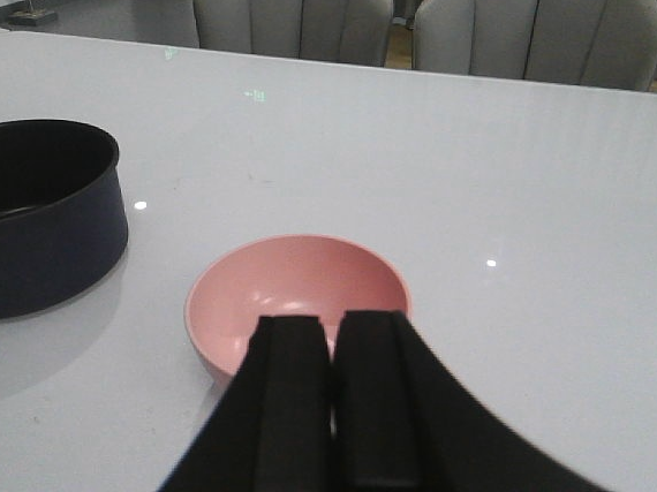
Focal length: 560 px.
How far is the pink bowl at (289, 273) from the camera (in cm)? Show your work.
Real size ~ 14.1 cm
Edge pixels: (188, 329), (389, 265)
Size in the image = sqrt((389 - 188)**2 + (329 - 265)**2) = 211 px
Depth = focal length * real size / size in the image = 560 * 14.1 / 211 = 37.4 cm
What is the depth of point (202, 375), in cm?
36.9
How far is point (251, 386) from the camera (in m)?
0.088
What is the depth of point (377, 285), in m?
0.403
